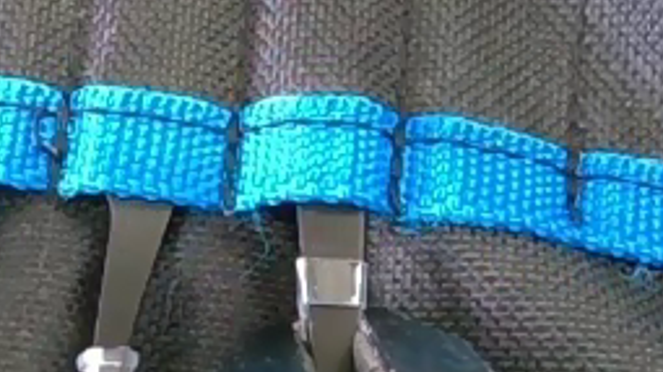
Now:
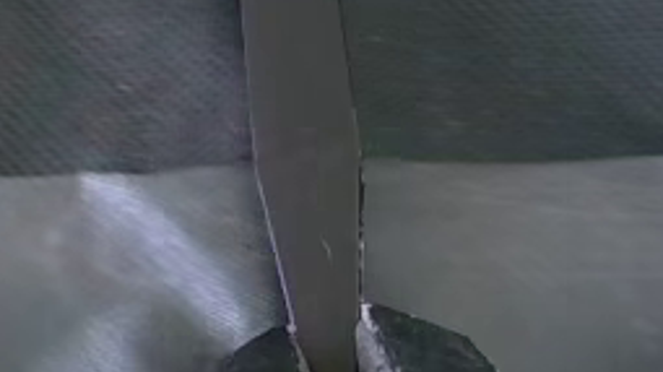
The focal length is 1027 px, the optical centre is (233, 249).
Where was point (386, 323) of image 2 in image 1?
on the gripper
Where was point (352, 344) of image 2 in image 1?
on the gripper
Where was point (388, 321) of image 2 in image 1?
on the gripper
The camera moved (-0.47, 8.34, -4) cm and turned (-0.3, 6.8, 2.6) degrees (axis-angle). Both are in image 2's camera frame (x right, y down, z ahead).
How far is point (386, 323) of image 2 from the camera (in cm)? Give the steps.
Same point in image 1: it moves with the camera, so can't triangulate
Depth by eye ≈ 9.1 cm
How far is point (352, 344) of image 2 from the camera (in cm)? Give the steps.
Same point in image 1: it moves with the camera, so can't triangulate
Depth by eye ≈ 9.4 cm
